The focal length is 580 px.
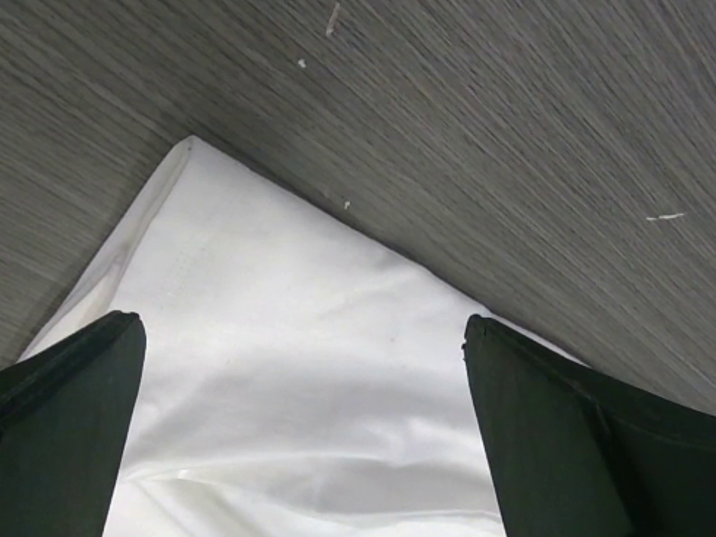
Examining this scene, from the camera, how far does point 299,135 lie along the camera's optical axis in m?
0.206

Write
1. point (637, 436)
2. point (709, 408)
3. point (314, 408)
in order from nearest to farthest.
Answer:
point (637, 436) → point (314, 408) → point (709, 408)

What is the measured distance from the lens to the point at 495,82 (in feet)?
0.731

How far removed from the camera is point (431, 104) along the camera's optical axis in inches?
8.58

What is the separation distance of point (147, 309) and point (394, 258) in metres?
0.097

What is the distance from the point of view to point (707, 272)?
1.006ft

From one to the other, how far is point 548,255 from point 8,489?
0.236m

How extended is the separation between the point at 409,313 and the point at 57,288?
0.449 feet

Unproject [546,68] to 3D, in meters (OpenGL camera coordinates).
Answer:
(0.073, 0.078, -0.227)

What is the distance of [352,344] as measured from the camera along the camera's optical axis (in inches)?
9.52

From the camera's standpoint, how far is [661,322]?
0.312 meters

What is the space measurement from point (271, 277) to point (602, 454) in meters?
0.147

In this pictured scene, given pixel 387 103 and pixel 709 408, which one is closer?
pixel 387 103

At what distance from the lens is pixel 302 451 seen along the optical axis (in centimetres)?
26.1

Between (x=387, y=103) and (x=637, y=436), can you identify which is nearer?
(x=637, y=436)

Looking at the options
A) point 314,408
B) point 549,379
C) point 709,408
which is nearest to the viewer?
point 549,379

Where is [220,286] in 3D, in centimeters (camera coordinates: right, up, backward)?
(-5.0, -0.6, -20.8)

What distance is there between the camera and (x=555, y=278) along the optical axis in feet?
0.904

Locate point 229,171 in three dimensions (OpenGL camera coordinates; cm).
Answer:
(-4.2, 3.2, -18.5)

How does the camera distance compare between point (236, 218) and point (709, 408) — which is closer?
point (236, 218)

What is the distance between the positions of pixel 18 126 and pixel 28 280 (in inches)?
2.15

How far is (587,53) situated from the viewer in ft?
0.756

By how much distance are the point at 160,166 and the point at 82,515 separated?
0.392ft
